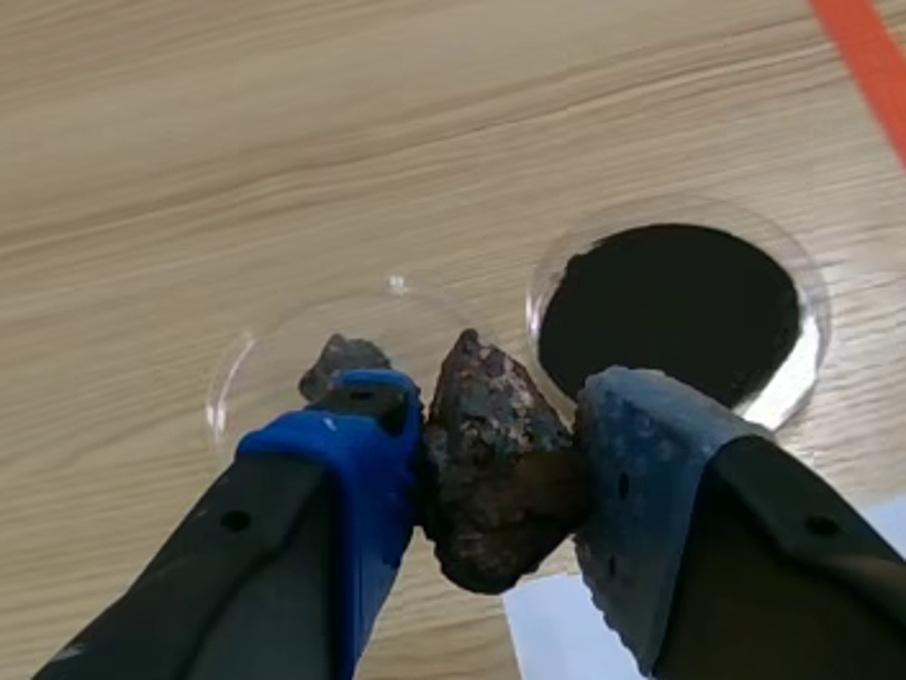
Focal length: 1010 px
Could you estimate how far the rusty brown mineral @ (499, 458) is from the camera, in metres?
I'd estimate 0.137m.
0.05m wide hole, the rusty brown mineral @ (499, 458) pass or not
True or false?
True
